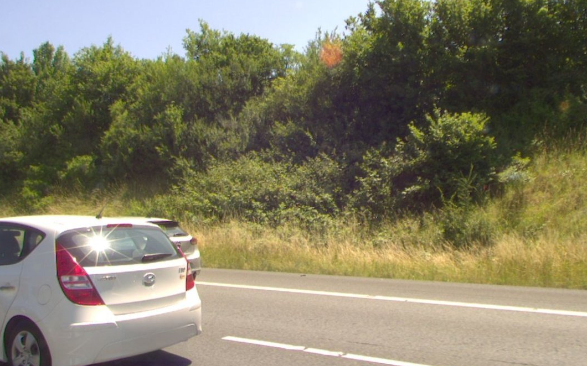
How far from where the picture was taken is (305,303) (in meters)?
9.23

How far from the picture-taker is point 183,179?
88.1 feet

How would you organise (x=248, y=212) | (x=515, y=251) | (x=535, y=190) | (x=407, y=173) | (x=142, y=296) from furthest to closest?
(x=248, y=212), (x=407, y=173), (x=535, y=190), (x=515, y=251), (x=142, y=296)

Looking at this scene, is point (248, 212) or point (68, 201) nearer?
point (248, 212)

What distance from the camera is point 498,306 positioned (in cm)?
879

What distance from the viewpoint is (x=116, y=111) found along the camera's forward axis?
32330 mm

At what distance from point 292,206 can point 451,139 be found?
6127 mm

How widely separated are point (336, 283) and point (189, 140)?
18.1 m

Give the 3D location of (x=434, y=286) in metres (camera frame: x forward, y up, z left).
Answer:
(11.45, -2.10, -2.97)

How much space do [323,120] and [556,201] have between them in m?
11.0

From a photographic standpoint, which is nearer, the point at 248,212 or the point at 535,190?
the point at 535,190

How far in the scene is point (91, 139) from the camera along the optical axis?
1343 inches

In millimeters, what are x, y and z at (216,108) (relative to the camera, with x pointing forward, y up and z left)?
(28972, 3812, 4071)

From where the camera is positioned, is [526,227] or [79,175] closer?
[526,227]

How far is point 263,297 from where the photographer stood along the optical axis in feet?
32.2

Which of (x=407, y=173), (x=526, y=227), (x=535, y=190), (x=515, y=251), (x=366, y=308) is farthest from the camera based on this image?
(x=407, y=173)

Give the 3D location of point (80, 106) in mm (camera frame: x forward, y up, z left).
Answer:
(35318, 4755, 13877)

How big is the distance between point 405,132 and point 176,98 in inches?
515

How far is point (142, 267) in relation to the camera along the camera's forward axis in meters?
4.78

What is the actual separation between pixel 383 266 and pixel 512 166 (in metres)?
8.73

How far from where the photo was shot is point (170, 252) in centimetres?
551

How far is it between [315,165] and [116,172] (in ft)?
46.0

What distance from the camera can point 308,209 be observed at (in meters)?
19.7
